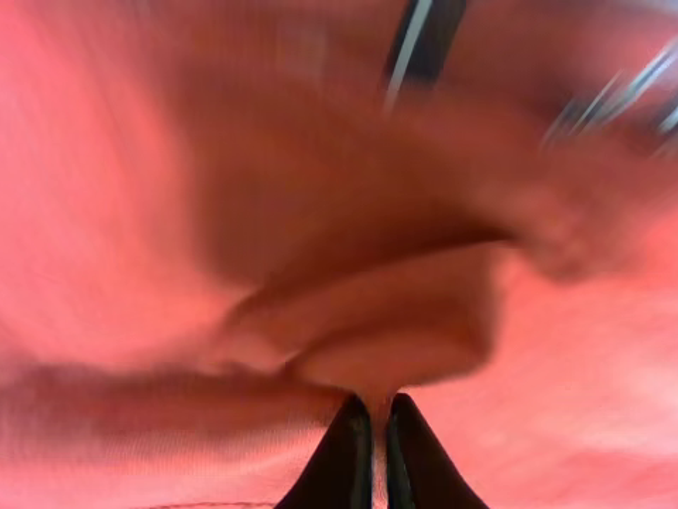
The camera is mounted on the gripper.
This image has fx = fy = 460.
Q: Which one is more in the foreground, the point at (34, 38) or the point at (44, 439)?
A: The point at (34, 38)
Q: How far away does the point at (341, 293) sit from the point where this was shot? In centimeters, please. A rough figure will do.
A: Approximately 11 cm
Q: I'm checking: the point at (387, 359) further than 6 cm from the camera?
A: Yes
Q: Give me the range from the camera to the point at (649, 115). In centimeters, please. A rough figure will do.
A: Approximately 9 cm
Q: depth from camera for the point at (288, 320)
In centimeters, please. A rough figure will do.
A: Approximately 11 cm
